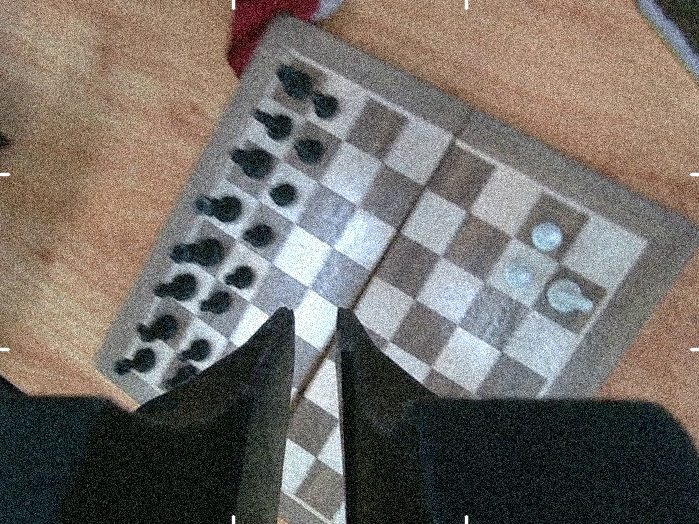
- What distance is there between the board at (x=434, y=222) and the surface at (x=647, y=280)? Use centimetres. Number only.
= 12.1
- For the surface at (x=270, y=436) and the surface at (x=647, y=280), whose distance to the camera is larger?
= surface at (x=647, y=280)
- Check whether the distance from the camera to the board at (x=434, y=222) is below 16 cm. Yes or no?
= no
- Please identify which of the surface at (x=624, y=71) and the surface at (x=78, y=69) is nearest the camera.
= surface at (x=624, y=71)
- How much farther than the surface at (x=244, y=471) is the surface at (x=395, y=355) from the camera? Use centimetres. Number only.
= 22.2
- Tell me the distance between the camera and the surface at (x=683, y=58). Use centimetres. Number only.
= 27.6
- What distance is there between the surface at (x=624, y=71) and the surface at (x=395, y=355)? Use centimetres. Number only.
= 22.1
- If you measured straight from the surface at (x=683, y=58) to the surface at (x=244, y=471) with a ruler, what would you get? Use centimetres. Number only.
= 32.8
